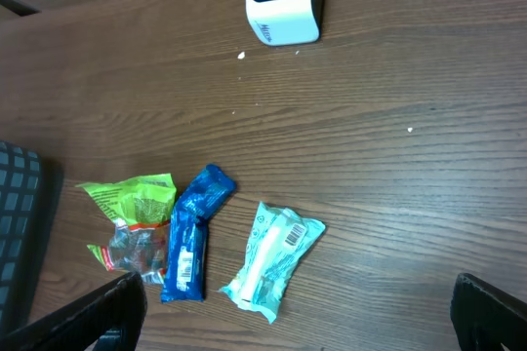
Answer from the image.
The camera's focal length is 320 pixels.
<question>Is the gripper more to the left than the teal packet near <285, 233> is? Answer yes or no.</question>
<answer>no</answer>
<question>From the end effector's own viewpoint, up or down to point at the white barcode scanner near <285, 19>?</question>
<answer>up</answer>
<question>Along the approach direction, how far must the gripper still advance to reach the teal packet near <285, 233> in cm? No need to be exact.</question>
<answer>22 cm</answer>
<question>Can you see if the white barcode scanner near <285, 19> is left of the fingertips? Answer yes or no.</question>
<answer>yes</answer>
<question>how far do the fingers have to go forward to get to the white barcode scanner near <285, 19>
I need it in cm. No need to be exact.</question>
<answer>37 cm</answer>
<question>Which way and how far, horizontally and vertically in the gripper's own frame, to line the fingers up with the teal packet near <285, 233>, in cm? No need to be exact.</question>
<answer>left 1 cm / down 14 cm</answer>
